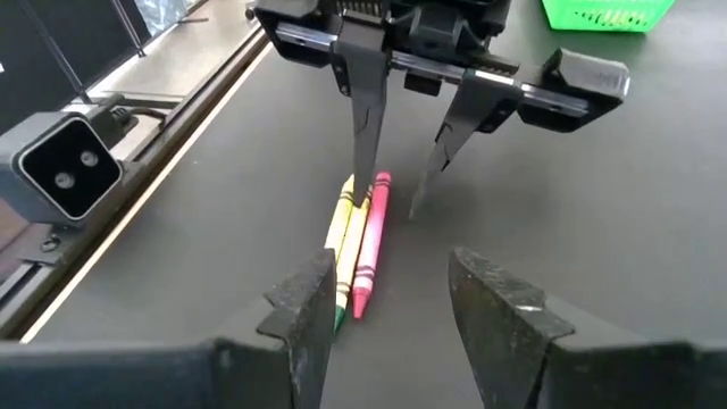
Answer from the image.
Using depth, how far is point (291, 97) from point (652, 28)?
Approximately 35.7 centimeters.
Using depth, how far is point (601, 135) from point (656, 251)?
Approximately 9.7 centimeters.
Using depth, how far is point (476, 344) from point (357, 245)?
Approximately 10.3 centimeters.
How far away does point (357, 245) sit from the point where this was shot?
Approximately 18.6 centimeters.
